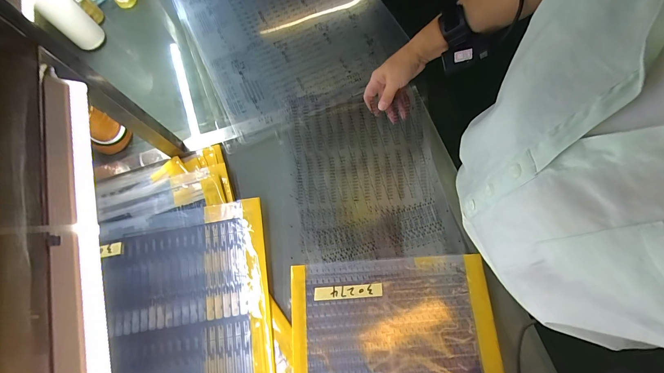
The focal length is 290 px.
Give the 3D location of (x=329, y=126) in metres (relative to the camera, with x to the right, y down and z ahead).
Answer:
(-0.005, -0.123, 0.594)

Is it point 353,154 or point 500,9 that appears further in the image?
point 353,154

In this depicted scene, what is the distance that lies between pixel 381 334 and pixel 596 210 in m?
0.377

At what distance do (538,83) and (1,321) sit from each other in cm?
46.0

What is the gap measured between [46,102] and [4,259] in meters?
0.163

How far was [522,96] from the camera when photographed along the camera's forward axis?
0.838 feet

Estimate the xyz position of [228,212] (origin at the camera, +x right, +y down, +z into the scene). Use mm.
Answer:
(-191, 48, 536)

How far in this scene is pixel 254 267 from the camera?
1.661 feet

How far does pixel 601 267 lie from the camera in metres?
0.203

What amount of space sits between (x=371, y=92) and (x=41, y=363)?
0.549 m

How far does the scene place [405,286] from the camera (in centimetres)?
50.2

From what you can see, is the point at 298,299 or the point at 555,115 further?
the point at 298,299

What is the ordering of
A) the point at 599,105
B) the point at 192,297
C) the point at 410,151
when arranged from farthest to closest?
the point at 410,151 > the point at 192,297 > the point at 599,105

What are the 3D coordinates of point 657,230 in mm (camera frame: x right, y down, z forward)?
(187, 25, 168)

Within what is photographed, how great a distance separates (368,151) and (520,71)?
32.1 cm

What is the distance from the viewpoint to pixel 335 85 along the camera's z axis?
25.10 inches

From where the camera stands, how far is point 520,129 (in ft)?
0.838

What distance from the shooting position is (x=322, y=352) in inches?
18.76

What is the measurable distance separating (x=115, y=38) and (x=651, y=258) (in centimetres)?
95.4

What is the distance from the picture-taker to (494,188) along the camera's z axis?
0.302 metres

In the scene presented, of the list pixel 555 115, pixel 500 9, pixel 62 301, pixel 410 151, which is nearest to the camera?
pixel 555 115

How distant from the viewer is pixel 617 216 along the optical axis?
188 mm

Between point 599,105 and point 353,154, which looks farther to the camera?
point 353,154
